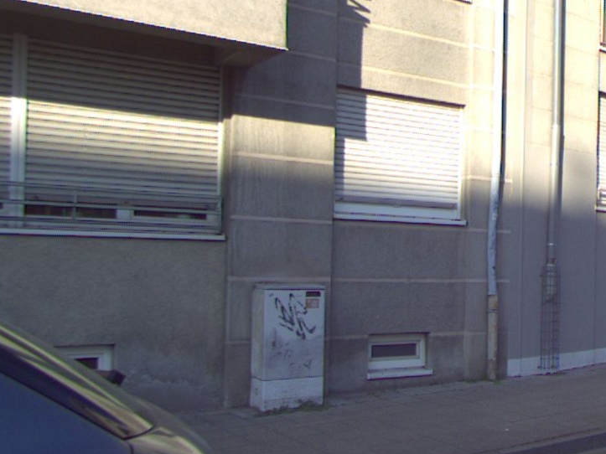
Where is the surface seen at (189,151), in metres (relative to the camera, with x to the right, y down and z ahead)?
(-0.99, -0.66, 8.04)

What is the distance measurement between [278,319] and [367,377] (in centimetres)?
136

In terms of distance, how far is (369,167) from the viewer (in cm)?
880

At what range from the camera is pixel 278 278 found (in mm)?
8190

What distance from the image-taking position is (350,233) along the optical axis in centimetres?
859

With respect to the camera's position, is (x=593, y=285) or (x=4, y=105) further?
(x=593, y=285)

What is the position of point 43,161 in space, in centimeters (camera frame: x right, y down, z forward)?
(-207, -51, 755)

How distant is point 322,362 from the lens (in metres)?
8.29

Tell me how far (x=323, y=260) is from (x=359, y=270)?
18.6 inches

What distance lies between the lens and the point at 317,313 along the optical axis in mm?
7988

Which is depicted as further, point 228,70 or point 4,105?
point 228,70

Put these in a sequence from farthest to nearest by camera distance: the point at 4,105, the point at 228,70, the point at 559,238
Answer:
the point at 559,238 > the point at 228,70 > the point at 4,105

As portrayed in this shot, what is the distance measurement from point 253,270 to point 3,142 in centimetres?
226

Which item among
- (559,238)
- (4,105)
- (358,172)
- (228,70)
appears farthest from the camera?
(559,238)

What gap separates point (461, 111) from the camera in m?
9.26

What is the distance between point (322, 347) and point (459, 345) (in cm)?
192

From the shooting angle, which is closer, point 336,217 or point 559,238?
point 336,217

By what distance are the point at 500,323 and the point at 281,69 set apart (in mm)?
3622

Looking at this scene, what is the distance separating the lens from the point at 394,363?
8901 mm

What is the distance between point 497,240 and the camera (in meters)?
9.25

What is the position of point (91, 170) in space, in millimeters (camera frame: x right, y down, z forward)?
(-1742, -460, 7733)

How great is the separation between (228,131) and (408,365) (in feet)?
9.93

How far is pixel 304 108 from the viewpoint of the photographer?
8.35 metres
